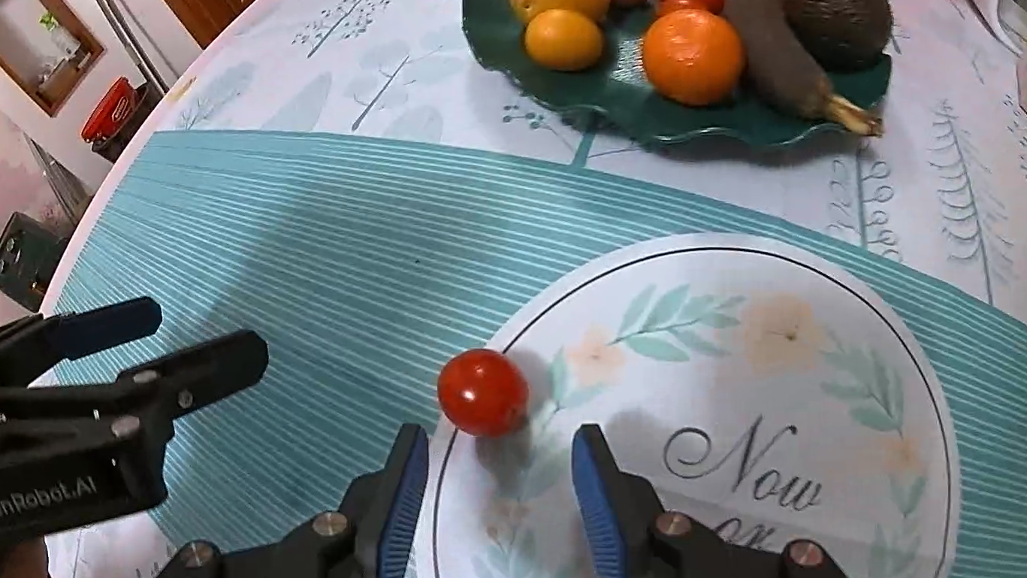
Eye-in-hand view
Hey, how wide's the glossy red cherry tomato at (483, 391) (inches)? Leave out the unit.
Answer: 1
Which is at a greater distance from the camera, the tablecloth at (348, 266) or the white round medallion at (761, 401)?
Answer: tablecloth
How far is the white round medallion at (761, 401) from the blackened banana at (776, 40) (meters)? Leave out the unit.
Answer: 0.15
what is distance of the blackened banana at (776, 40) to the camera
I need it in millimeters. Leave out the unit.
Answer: 146
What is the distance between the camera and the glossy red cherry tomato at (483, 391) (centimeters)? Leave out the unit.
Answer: 13
